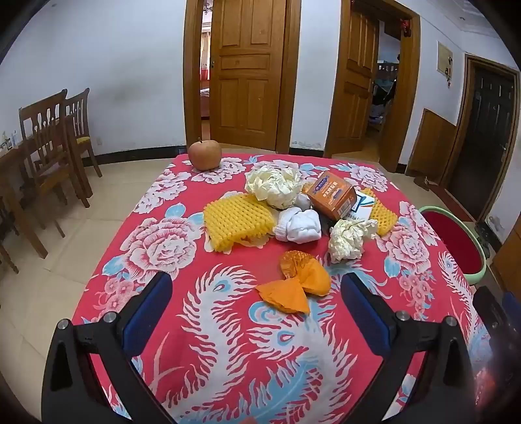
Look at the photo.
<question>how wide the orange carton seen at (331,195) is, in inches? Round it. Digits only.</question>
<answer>2</answer>
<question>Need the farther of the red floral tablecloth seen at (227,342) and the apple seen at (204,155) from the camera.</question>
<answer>apple</answer>
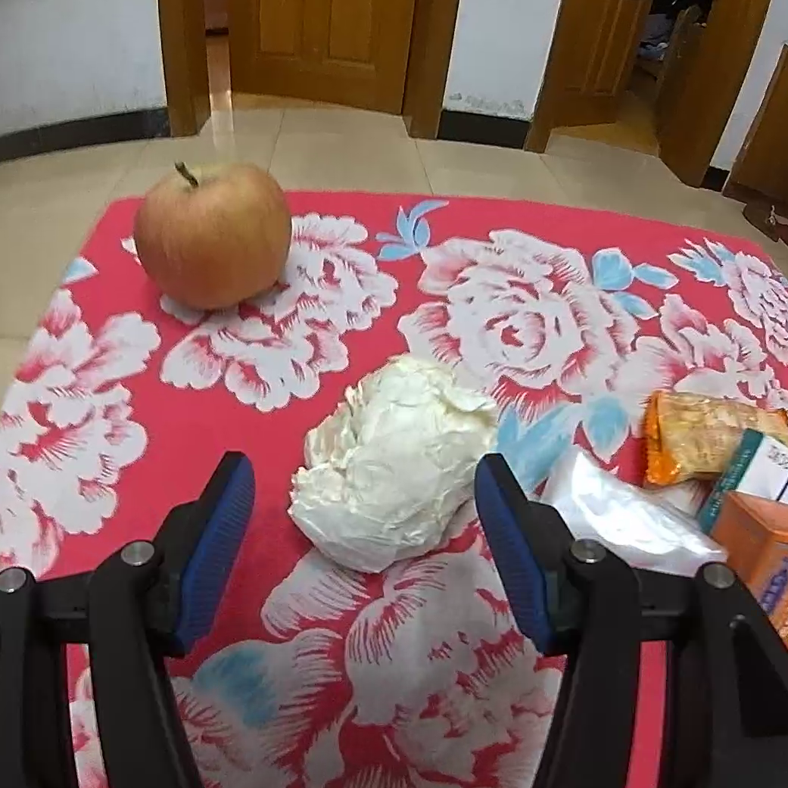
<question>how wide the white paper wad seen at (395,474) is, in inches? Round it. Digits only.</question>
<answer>2</answer>
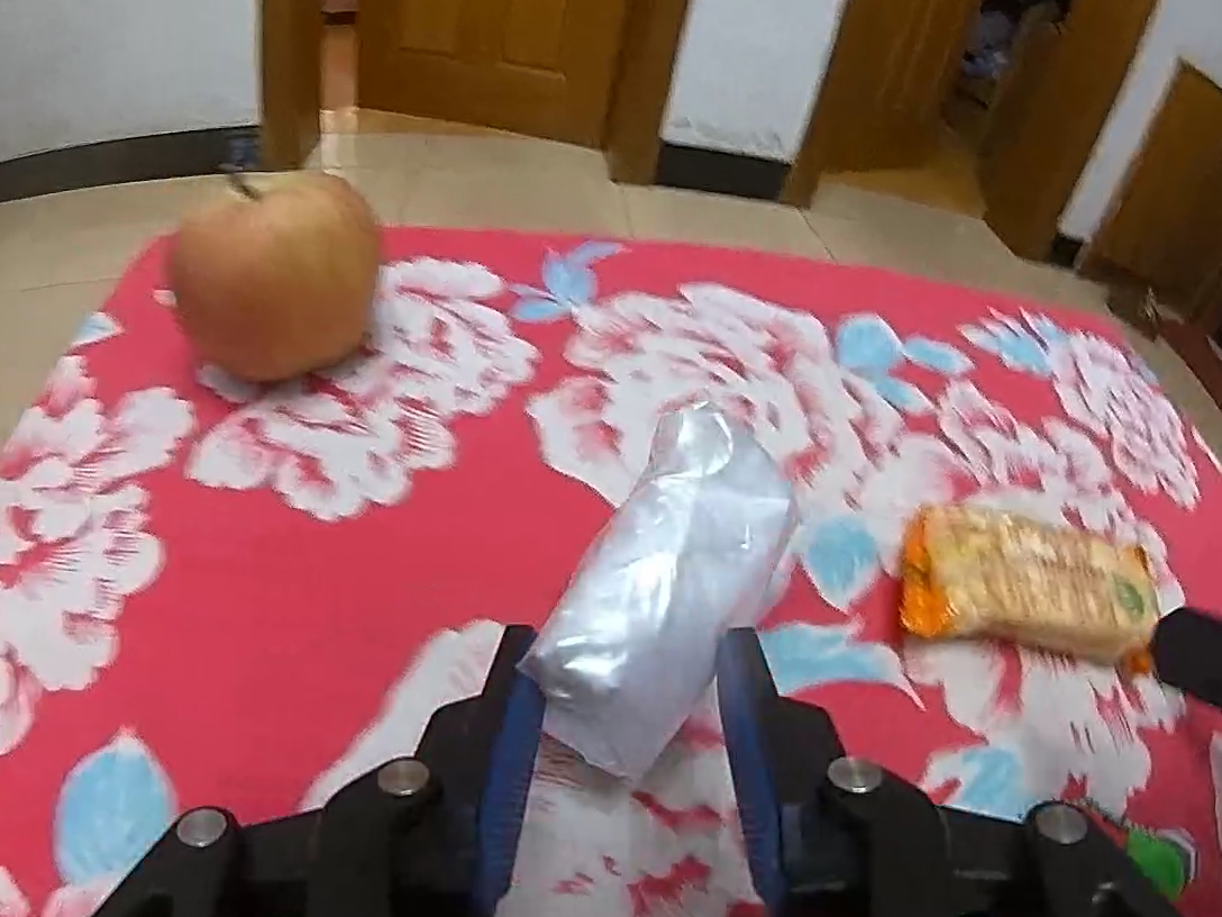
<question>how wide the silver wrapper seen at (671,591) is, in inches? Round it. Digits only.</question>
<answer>1</answer>
